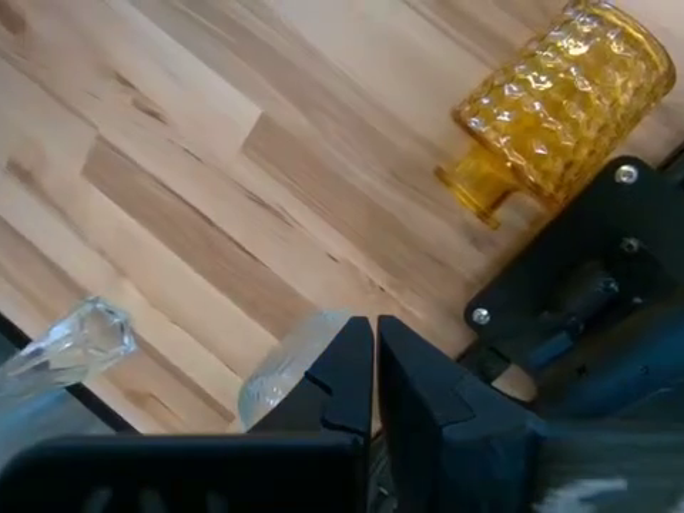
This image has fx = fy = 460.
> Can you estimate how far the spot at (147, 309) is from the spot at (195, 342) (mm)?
50
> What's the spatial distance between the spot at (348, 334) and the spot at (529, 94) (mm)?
160
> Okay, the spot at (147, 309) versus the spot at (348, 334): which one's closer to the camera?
spot at (348, 334)
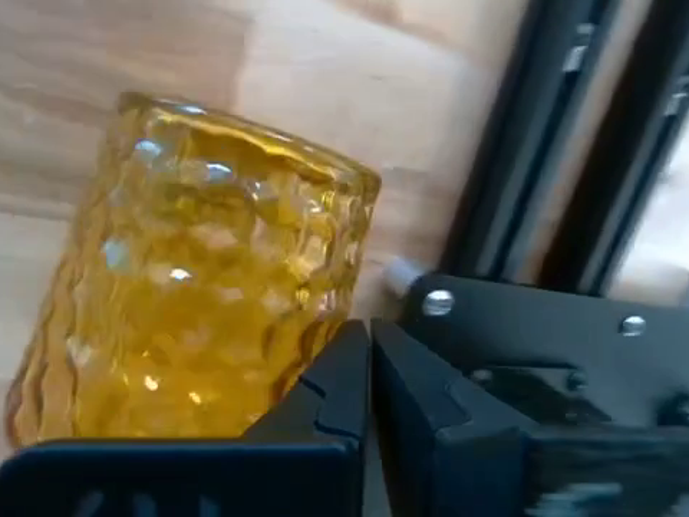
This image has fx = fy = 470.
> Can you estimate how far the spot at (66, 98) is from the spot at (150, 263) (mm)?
50
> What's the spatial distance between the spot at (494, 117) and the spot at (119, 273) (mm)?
135
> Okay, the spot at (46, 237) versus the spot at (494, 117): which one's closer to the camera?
spot at (46, 237)
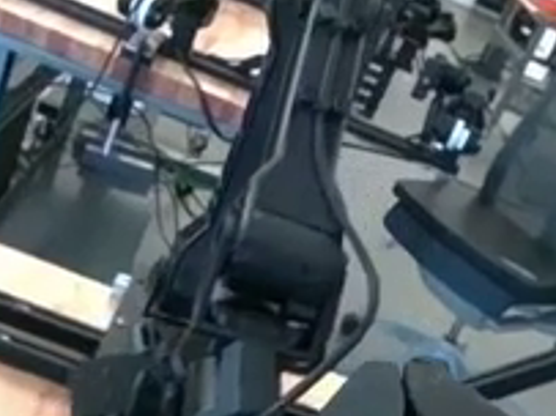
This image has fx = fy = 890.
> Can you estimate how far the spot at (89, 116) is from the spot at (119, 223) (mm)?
452
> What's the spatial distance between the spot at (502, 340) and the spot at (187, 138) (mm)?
1282
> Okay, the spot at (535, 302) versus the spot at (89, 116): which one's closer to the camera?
spot at (535, 302)
